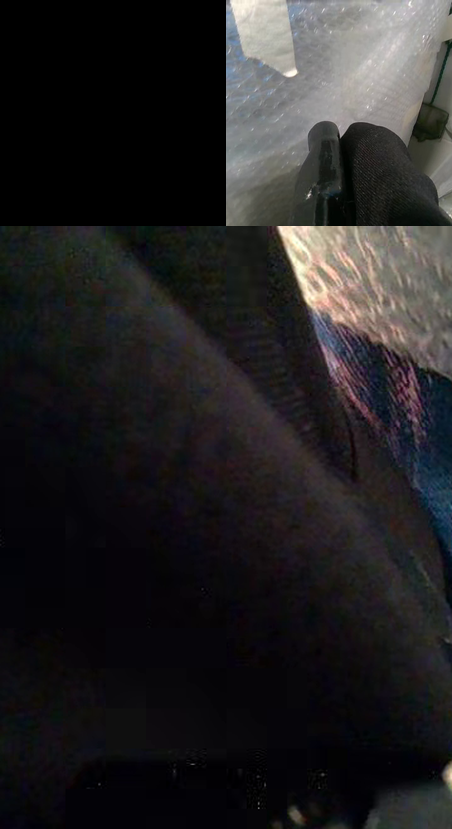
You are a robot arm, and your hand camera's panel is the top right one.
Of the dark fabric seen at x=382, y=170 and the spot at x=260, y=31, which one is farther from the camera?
The spot at x=260, y=31 is the more distant one.
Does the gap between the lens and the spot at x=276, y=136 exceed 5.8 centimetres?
Yes.
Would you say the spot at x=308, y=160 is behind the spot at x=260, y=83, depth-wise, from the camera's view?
No.
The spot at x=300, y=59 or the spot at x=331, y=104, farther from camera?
The spot at x=331, y=104 is more distant.
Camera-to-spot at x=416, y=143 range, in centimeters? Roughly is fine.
Maybe 51 centimetres.
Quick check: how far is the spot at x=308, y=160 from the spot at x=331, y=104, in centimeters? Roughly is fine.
It comes to 9 centimetres.
